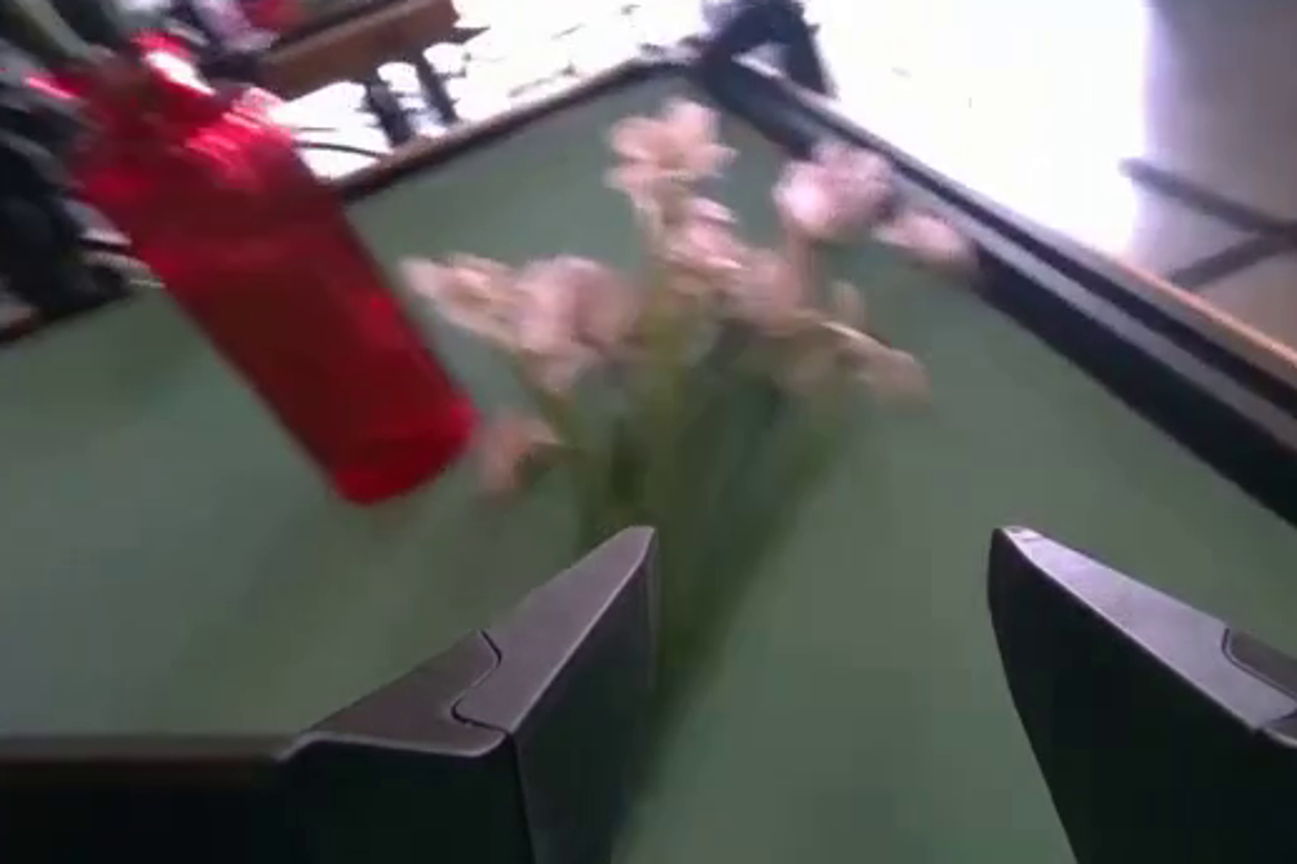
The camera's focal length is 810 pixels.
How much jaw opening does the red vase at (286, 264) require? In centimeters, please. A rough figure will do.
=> About 5 centimeters.
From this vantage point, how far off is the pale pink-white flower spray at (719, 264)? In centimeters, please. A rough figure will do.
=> About 23 centimeters.
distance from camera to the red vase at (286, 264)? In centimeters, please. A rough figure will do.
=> About 21 centimeters.
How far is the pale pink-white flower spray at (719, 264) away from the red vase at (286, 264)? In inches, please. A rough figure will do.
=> About 5 inches.
